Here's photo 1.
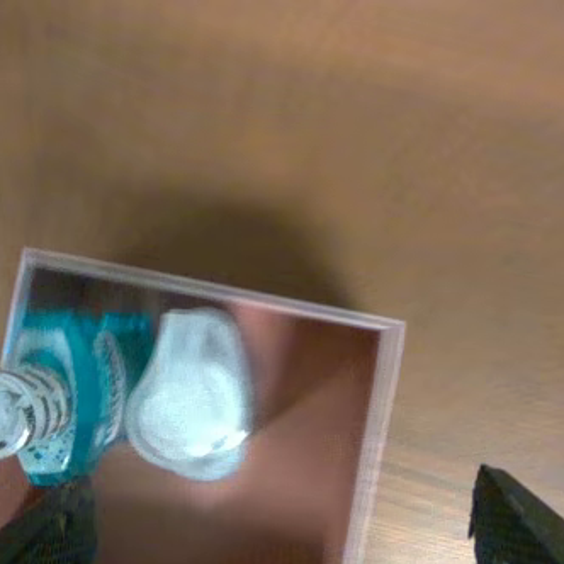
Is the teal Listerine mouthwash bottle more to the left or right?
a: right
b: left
b: left
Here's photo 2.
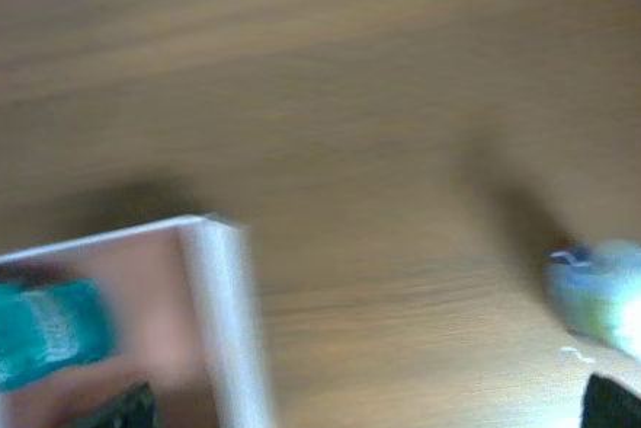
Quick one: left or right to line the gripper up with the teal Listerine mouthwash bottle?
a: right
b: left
b: left
